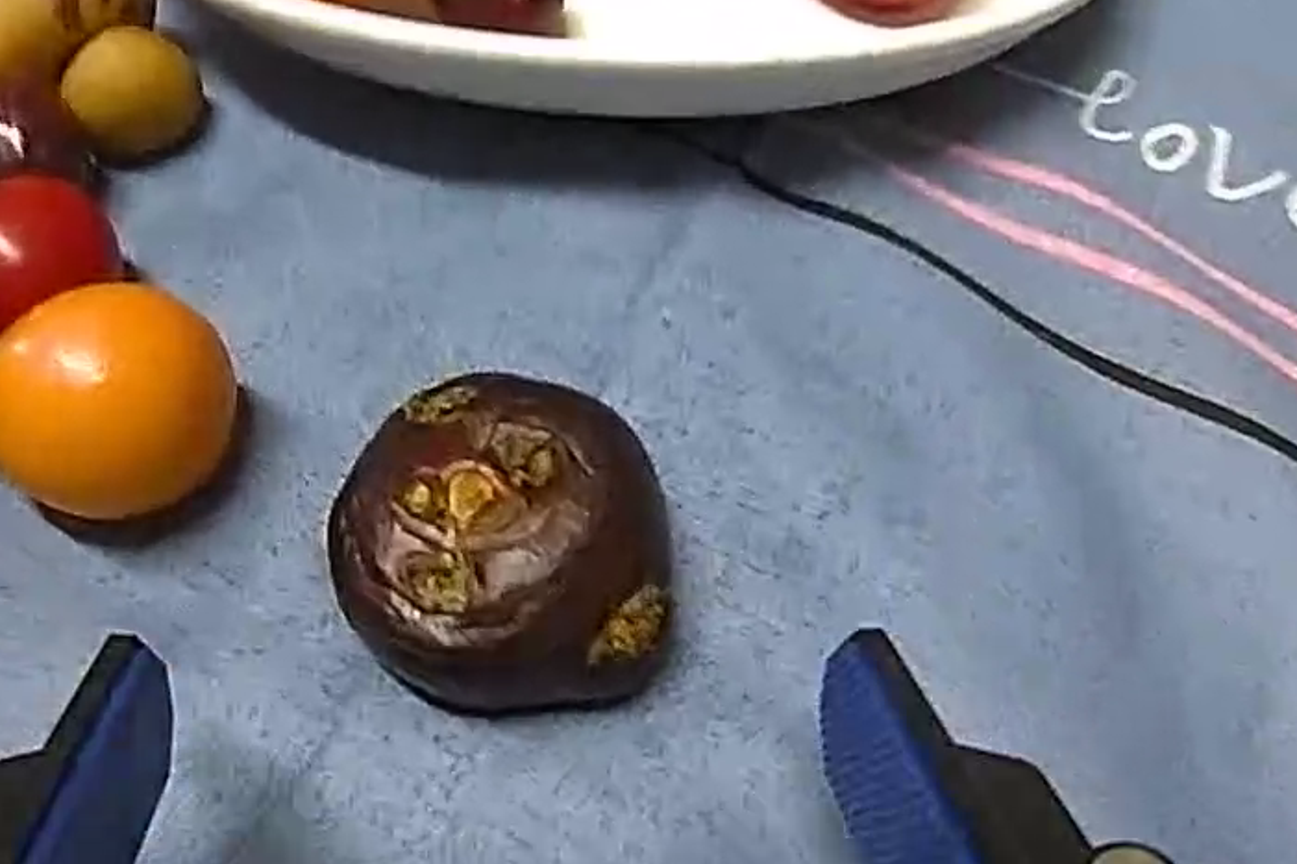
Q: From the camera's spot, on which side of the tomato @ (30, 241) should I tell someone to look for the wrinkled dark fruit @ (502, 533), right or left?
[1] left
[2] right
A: 2
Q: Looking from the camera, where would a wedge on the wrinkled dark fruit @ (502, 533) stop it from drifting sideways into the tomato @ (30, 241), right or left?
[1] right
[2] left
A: 2
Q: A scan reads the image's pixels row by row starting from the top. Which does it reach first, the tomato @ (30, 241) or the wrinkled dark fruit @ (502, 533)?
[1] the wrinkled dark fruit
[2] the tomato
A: 2
